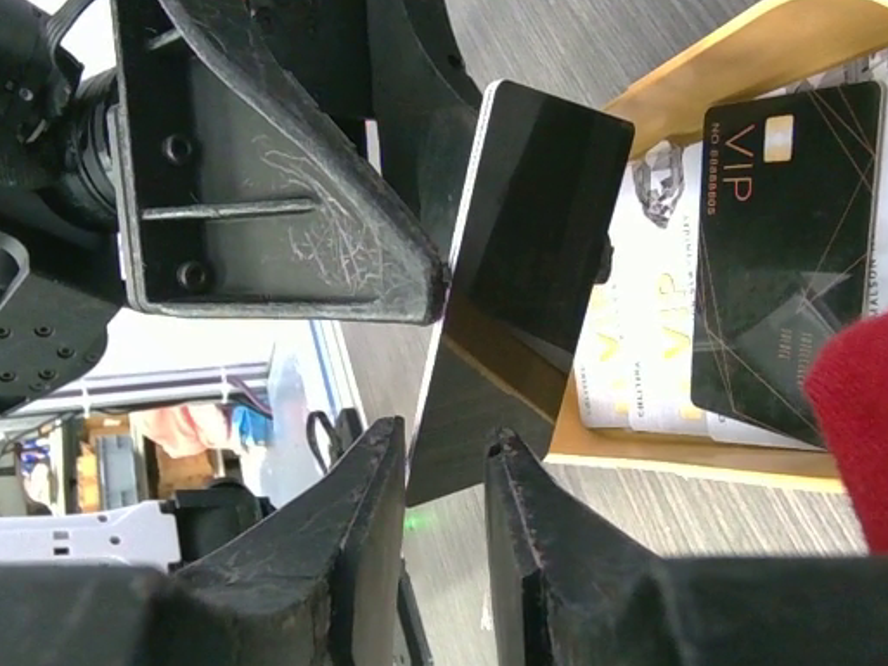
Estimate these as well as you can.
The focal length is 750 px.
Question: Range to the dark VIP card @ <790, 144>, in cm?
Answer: Roughly 18.3cm

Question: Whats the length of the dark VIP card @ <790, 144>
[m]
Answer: Roughly 0.084m

